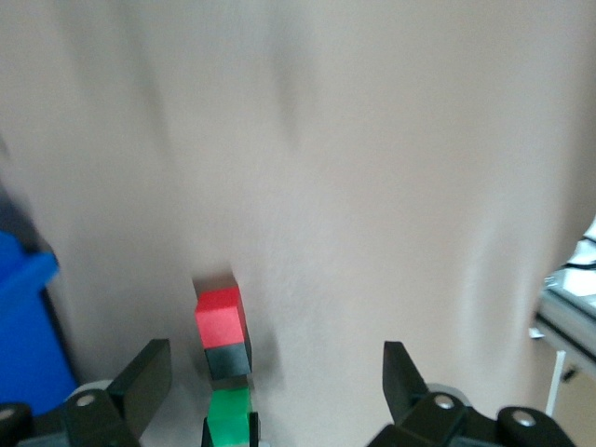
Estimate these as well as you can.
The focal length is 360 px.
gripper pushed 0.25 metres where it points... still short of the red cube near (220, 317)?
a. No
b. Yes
a. No
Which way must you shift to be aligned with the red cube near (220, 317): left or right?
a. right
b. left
b. left
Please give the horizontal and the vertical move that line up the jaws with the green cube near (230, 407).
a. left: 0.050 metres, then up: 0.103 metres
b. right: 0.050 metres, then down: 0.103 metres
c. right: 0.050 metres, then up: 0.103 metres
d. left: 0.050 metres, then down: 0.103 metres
d. left: 0.050 metres, then down: 0.103 metres
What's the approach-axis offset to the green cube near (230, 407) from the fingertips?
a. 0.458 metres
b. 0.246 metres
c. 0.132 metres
c. 0.132 metres
